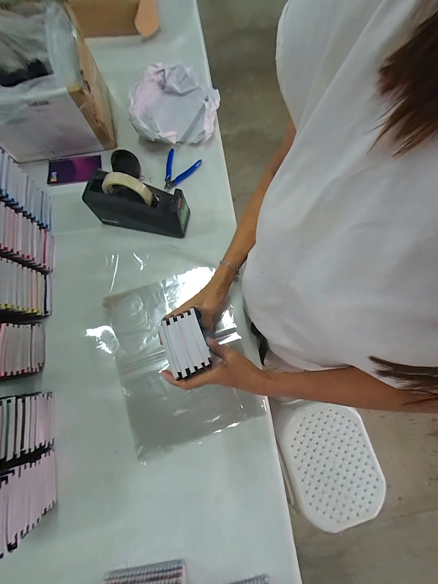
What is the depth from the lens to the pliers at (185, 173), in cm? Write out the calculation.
Edges: (171, 148), (171, 188)
Actual span across the line of sight ≈ 10.5 cm
Span in pixels = 188 - 148 = 40 px
Focal length ≈ 220 px
Depth = focal length · actual span / span in pixels = 220 · 10.5 / 40 = 57.8 cm
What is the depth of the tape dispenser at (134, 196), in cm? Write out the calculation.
Edges: (96, 171), (183, 237)
Actual span across the line of sight ≈ 23.5 cm
Span in pixels = √((183 - 96)² + (237 - 171)²) = 109 px
Depth = focal length · actual span / span in pixels = 220 · 23.5 / 109 = 47.4 cm
